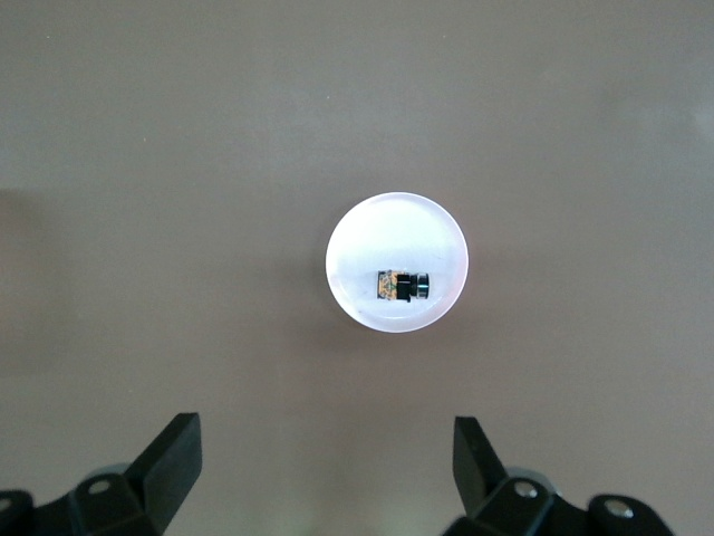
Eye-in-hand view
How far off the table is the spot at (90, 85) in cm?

0.0

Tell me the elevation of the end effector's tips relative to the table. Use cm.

42.3

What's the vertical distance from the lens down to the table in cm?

57.3

